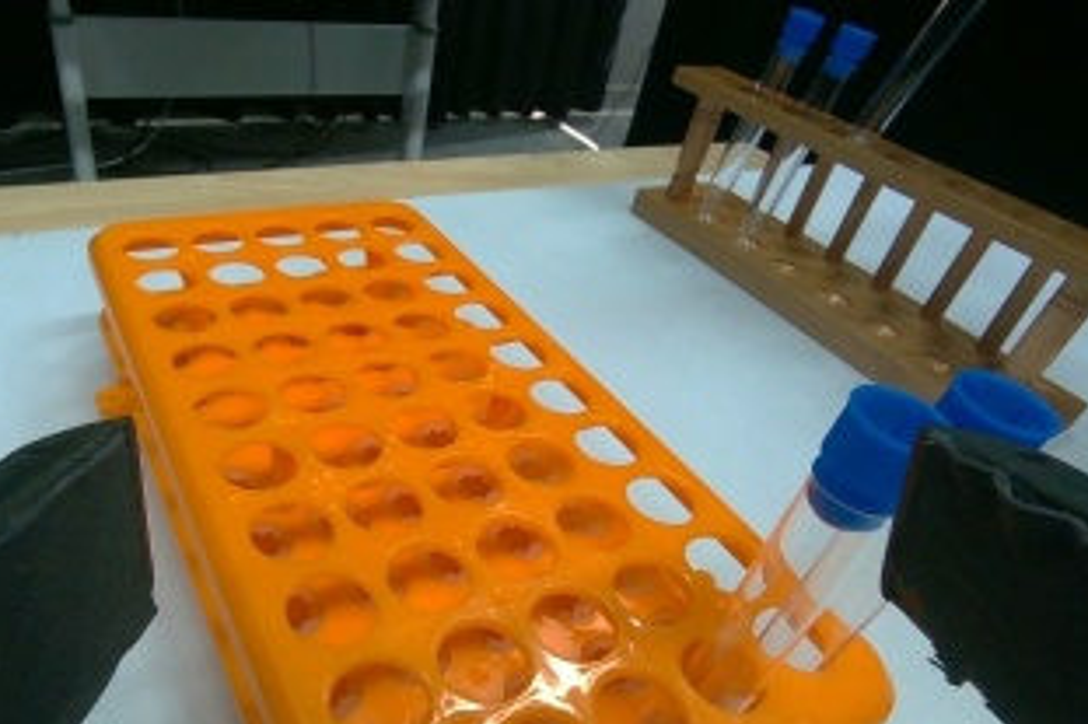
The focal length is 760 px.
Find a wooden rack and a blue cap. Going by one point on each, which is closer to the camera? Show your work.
Wooden rack: pixel (883, 330), depth: about 36.5 cm
Blue cap: pixel (988, 403), depth: about 11.9 cm
Depths: 11.9 < 36.5
Closer to the camera: blue cap
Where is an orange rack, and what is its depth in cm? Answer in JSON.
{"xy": [446, 529], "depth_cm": 17.4}
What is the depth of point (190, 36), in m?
1.528
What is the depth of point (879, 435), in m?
0.109
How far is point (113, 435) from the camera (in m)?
0.081
